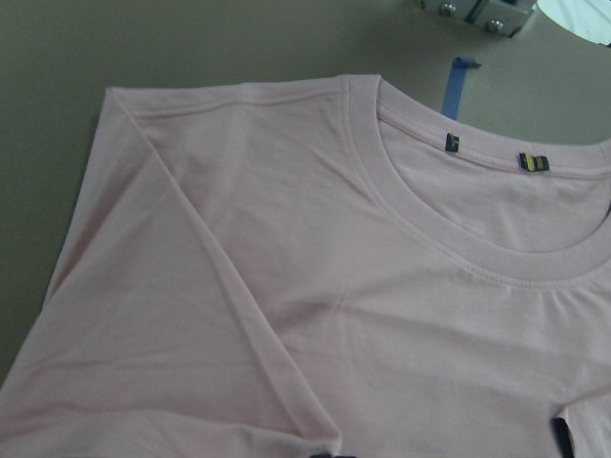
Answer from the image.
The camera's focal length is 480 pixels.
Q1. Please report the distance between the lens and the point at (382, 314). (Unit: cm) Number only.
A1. 23.8

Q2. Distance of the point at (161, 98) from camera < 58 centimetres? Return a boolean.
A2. True

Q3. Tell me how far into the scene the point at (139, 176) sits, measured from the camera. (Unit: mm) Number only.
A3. 240

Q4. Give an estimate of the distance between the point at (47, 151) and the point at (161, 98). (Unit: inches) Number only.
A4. 2.5

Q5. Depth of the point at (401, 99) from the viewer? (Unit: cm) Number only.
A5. 28.6

